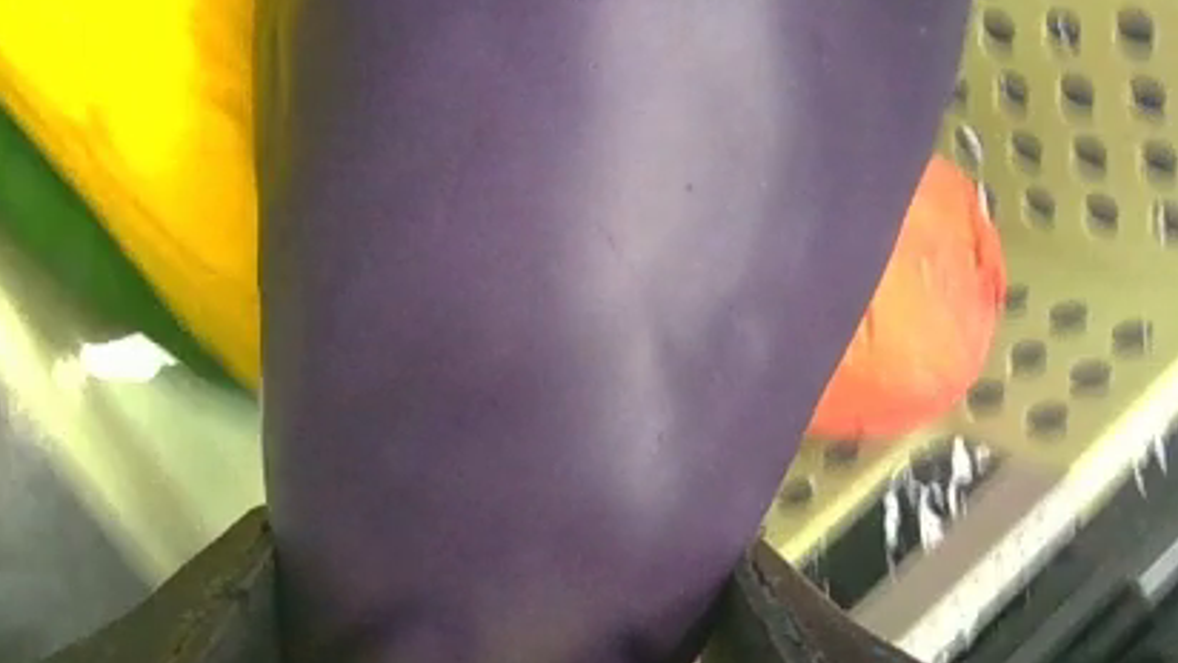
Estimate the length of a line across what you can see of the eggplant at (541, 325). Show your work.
Real span ≈ 5.7 cm
Edges: (267, 325), (853, 325)
Span in the image = 853 − 267 = 586 px
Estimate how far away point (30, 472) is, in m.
0.22
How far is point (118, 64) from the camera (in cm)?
15.3
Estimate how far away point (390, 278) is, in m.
0.11
